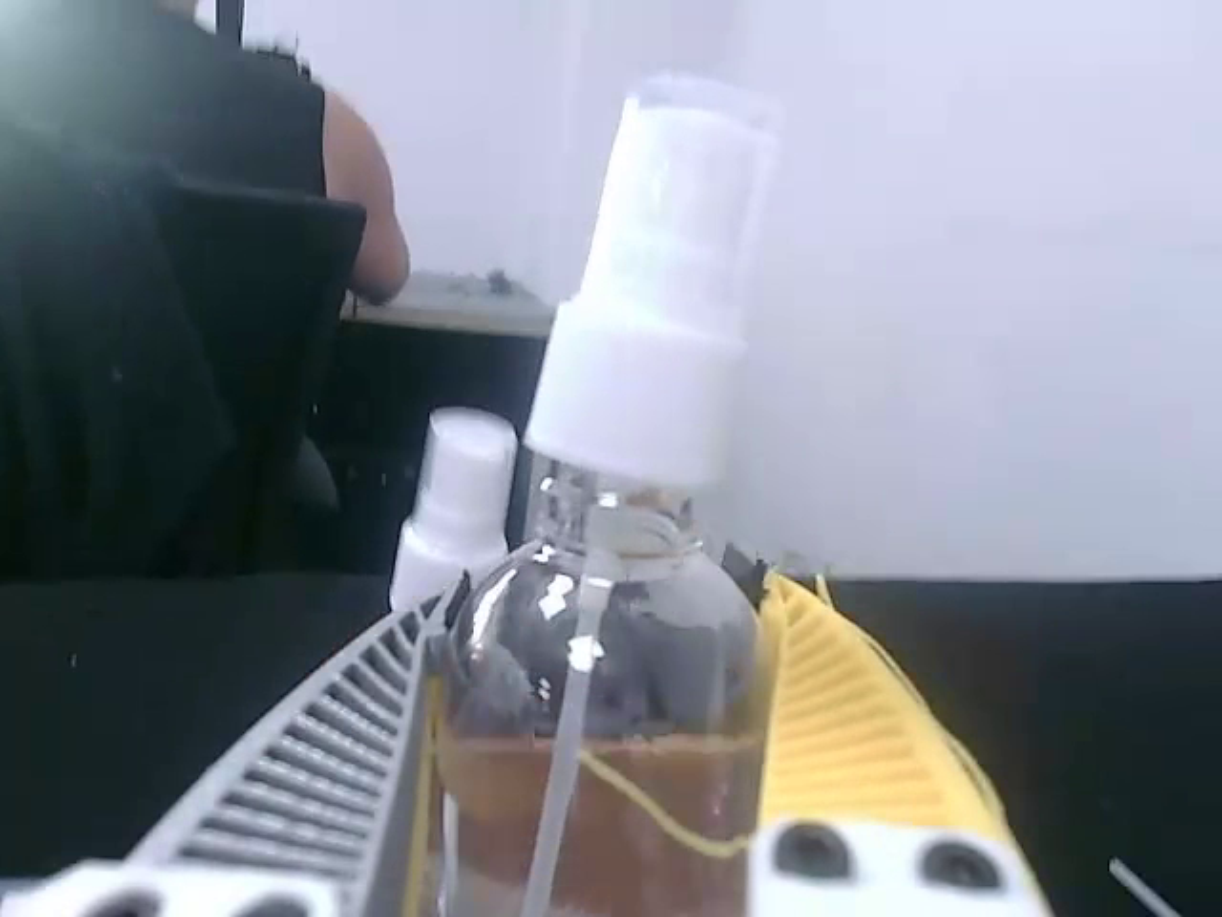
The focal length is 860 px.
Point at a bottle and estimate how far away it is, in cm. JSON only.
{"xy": [451, 535], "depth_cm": 17.1}
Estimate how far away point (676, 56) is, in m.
1.55
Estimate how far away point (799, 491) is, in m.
1.26
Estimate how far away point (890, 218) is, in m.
1.13
